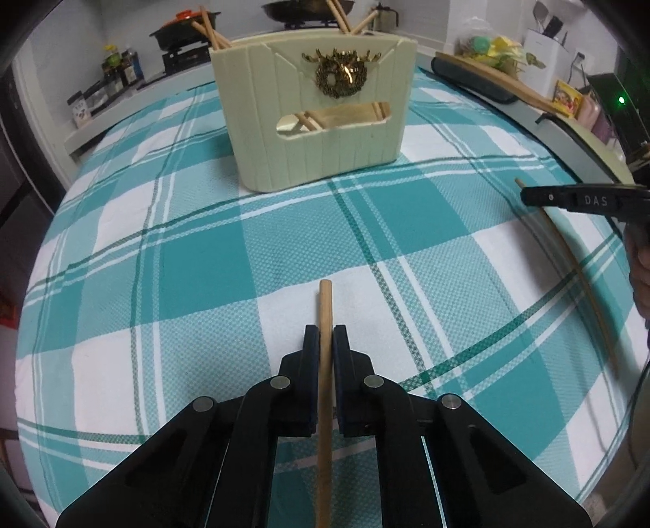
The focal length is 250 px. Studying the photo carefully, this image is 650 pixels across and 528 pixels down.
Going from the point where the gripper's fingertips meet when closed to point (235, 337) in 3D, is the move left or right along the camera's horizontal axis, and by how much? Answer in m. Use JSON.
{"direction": "left", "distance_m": 0.050}

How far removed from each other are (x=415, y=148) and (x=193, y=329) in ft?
0.879

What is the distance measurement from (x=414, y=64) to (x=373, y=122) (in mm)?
66

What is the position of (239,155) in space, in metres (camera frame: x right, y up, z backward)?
(-0.065, 0.089, -0.174)

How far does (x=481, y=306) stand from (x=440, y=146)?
0.658 feet

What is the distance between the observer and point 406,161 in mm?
225

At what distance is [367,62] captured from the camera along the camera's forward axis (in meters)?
0.129

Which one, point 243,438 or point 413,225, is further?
point 413,225

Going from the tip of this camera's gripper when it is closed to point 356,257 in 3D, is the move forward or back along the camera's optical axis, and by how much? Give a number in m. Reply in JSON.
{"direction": "forward", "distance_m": 0.033}

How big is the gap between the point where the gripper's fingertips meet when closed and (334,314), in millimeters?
16

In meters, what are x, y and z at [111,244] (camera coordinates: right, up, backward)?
(-0.206, 0.024, -0.179)

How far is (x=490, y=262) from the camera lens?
0.522 feet

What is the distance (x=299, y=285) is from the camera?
154 millimetres

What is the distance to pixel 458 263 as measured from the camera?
0.160 meters

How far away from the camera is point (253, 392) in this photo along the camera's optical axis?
68 mm

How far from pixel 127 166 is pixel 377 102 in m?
0.341

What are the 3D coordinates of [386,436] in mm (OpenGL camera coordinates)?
(16, -42, -52)

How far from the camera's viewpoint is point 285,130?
0.163 meters

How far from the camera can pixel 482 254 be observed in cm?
16.3

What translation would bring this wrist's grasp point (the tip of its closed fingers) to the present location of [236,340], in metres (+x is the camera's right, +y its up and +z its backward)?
(-0.050, -0.006, -0.004)

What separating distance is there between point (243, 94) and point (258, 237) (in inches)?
4.00

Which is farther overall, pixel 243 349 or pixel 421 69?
pixel 421 69

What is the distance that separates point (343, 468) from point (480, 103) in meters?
0.633

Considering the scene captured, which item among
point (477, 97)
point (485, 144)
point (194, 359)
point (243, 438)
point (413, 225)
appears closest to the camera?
point (243, 438)

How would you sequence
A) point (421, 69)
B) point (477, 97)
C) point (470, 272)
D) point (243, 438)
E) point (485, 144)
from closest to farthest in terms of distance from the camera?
point (243, 438)
point (470, 272)
point (485, 144)
point (477, 97)
point (421, 69)

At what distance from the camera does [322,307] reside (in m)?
0.138
